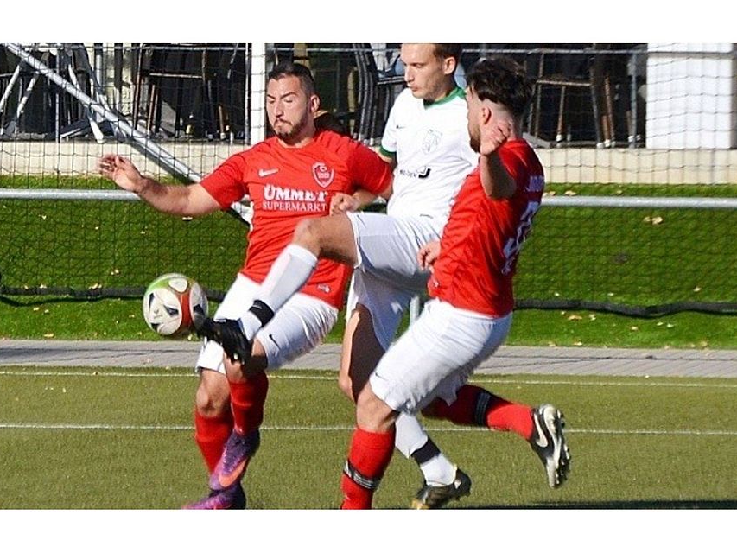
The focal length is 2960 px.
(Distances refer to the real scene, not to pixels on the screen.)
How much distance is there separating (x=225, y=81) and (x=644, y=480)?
68.6 ft

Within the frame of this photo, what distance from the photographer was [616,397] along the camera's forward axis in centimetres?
2121

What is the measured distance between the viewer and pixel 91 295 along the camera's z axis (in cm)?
2888

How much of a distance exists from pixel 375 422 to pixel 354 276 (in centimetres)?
210

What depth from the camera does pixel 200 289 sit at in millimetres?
12275

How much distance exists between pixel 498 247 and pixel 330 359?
46.9ft

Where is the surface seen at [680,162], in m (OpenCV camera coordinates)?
(3.51, -1.29, 33.30)

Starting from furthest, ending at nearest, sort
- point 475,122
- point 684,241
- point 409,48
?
point 684,241
point 409,48
point 475,122

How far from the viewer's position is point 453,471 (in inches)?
512

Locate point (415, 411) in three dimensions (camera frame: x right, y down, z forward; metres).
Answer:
(0.19, 0.54, 11.75)

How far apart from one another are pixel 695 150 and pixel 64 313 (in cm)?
828

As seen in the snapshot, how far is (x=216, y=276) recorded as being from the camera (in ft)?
97.3

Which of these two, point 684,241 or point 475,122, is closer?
point 475,122

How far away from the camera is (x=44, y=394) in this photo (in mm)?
20849

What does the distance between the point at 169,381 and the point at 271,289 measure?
35.7 ft

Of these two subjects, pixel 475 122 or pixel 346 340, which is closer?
pixel 475 122

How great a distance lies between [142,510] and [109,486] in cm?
134

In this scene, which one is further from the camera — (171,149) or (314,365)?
(171,149)

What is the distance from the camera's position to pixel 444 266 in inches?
461

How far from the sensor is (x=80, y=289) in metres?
29.3

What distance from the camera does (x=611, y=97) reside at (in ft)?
112

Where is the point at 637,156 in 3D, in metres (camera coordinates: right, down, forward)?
(3.04, -1.35, 33.49)

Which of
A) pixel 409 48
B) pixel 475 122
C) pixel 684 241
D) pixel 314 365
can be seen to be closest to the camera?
pixel 475 122
